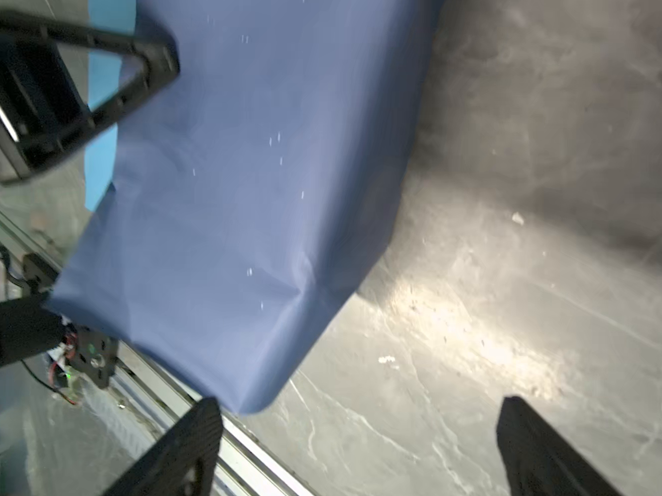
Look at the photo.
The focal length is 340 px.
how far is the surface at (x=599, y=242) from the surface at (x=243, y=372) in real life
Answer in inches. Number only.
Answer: 6.7
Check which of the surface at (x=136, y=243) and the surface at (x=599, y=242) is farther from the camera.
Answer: surface at (x=136, y=243)
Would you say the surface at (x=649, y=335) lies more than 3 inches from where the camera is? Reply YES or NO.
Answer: YES
